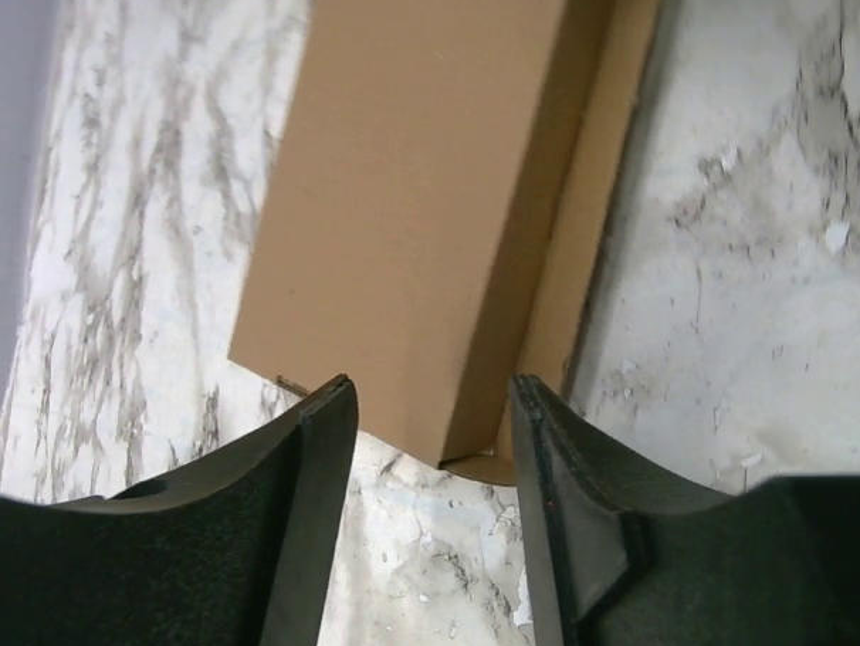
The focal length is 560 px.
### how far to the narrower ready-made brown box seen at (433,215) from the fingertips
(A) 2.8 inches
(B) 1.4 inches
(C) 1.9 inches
A

